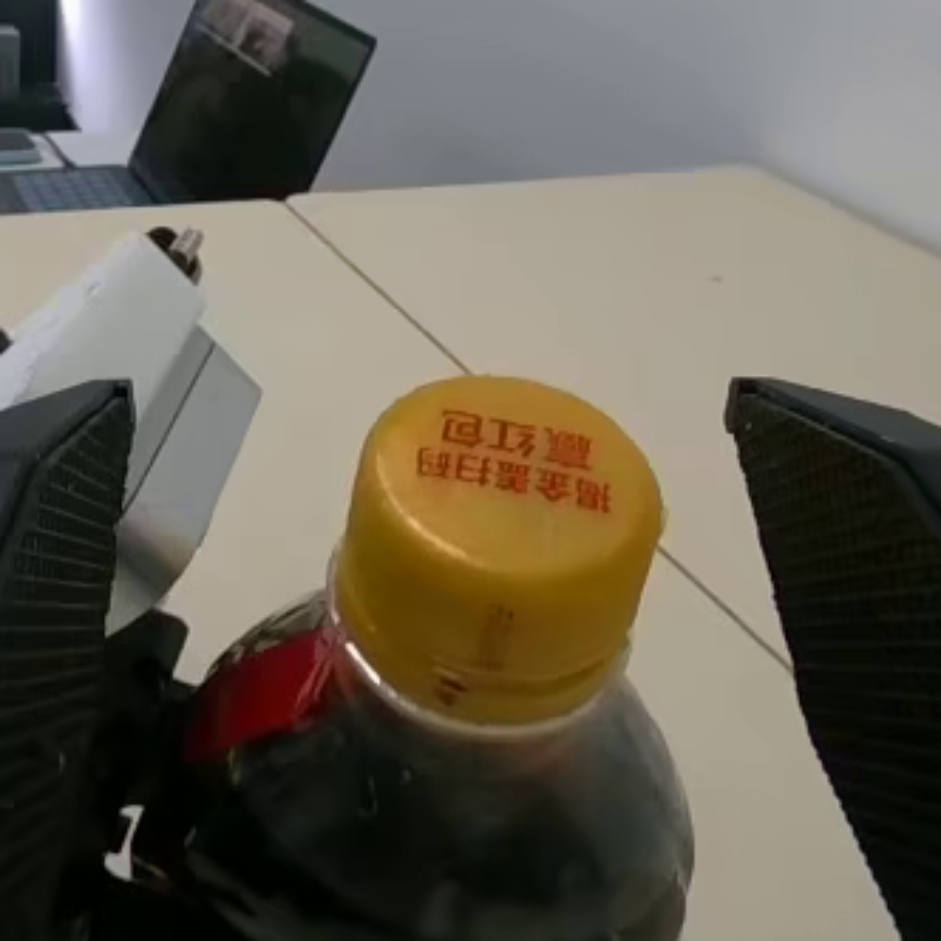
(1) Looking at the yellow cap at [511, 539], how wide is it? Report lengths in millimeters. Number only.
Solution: 24
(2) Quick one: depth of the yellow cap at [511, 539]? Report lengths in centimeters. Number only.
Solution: 8.6
